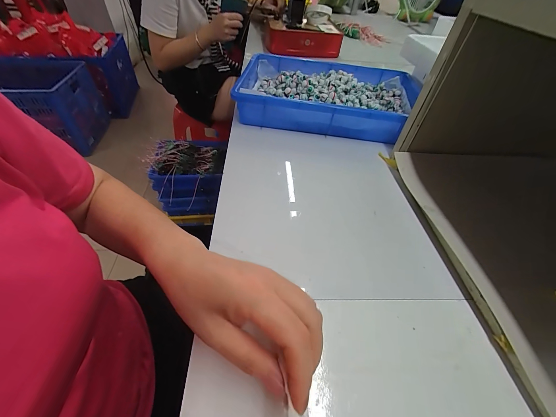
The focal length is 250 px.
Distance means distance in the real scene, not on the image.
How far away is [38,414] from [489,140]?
0.562 meters

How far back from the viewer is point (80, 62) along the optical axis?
5.089 feet

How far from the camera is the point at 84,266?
7.73 inches

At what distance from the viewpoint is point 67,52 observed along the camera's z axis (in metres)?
1.586

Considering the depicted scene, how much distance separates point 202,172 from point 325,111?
0.643 m

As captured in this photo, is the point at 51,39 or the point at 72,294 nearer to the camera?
the point at 72,294

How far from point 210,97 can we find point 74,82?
110.4 centimetres

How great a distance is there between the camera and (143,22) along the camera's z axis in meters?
0.796

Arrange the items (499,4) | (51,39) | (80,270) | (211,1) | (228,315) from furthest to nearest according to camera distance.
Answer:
(51,39)
(211,1)
(499,4)
(80,270)
(228,315)

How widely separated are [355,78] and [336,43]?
32.3cm

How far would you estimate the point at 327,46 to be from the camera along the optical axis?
30.18 inches

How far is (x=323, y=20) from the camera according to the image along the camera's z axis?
0.824 metres

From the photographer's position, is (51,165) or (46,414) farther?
(51,165)

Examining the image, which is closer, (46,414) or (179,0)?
(46,414)

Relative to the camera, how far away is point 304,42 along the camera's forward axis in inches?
29.67

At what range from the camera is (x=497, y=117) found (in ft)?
1.106

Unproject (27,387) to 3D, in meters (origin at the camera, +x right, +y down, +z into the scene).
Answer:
(-0.154, 0.110, 0.151)

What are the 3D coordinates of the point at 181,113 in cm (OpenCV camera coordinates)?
(-45.4, -44.6, 115.0)

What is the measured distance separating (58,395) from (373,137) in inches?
20.20

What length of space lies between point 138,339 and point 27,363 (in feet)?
0.495

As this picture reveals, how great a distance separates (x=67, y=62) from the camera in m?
1.557

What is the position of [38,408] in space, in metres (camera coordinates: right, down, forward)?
(-0.156, 0.130, 0.159)

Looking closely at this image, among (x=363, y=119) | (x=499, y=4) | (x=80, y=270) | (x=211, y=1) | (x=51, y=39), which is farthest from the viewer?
(x=51, y=39)
